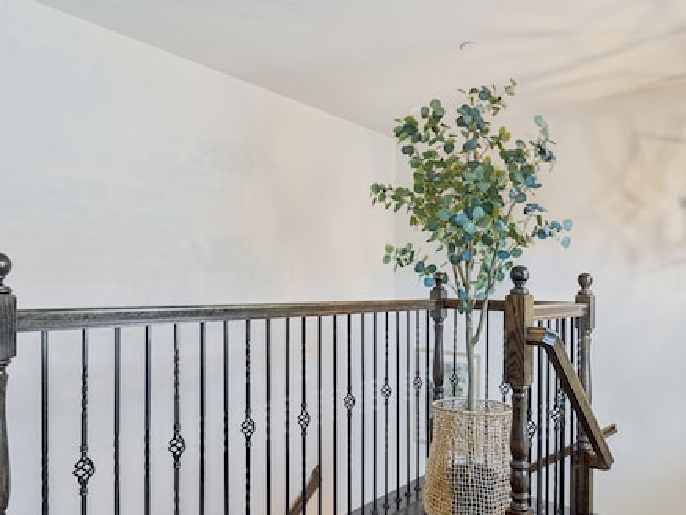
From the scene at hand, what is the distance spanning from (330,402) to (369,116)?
2.11 m

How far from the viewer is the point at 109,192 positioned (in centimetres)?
280

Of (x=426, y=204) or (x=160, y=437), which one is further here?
(x=160, y=437)

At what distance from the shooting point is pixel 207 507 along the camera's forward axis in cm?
322

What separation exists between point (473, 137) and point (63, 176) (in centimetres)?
185

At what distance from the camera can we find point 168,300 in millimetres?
3013

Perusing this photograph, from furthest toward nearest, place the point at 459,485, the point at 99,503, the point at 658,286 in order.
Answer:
the point at 658,286, the point at 99,503, the point at 459,485

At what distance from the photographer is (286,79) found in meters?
3.40

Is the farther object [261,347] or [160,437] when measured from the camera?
[261,347]

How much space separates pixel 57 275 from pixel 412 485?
2.03 metres

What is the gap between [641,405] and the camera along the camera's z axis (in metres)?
3.38

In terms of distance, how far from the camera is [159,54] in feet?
9.93

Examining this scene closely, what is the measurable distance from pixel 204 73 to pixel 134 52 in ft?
1.38

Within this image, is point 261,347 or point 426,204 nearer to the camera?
point 426,204

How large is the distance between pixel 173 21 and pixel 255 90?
85cm

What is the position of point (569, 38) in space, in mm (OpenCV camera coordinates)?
(1126, -1088, 2761)

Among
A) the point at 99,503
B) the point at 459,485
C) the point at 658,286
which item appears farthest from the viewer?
the point at 658,286

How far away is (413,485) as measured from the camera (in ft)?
9.62

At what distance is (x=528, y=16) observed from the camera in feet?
8.36

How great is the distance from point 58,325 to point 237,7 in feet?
5.72

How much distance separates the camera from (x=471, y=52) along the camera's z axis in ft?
9.68

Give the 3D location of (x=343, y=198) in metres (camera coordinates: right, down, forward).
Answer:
(0.01, -0.43, 4.18)

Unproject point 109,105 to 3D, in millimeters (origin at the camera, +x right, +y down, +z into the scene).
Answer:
(-1135, -737, 2821)
